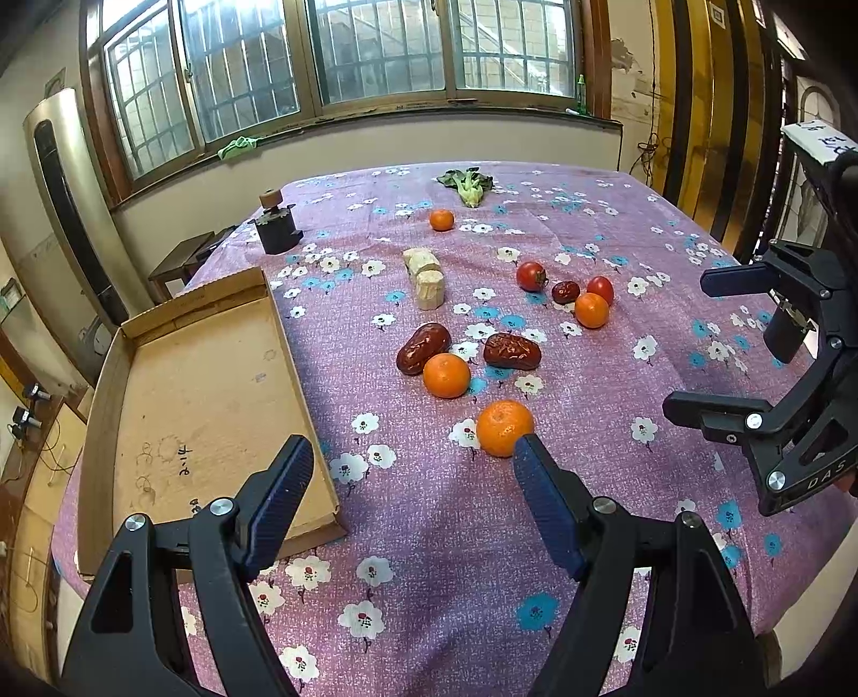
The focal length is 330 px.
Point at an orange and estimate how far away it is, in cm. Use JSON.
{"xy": [504, 420], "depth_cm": 18.9}
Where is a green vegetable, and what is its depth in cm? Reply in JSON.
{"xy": [472, 185], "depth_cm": 50.6}
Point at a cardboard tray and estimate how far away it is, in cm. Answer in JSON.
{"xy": [198, 400], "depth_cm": 24.4}
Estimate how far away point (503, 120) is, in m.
1.10
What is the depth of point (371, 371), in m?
0.26
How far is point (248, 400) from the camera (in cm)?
24.6
